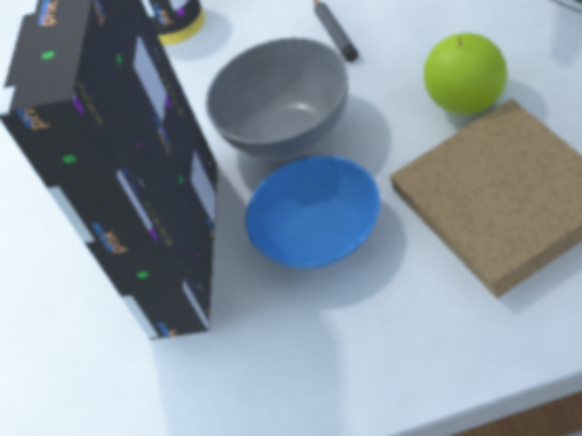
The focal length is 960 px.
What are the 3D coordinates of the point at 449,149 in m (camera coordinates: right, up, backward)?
(0.141, 0.062, -0.852)

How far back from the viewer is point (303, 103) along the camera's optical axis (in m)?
0.958

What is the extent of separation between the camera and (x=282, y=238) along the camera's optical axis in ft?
2.821

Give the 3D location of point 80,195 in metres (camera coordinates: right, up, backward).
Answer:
(-0.149, 0.017, -0.680)

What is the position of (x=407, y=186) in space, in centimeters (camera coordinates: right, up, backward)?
(10.2, 2.8, -83.8)

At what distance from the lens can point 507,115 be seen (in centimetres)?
85.9

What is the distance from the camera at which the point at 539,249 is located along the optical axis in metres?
0.767

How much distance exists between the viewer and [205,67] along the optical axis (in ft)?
3.397

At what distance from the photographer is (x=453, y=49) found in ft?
2.817

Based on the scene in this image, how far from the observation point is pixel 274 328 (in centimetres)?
81.1

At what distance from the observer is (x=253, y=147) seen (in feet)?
2.850

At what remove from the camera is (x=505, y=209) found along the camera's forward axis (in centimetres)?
79.8
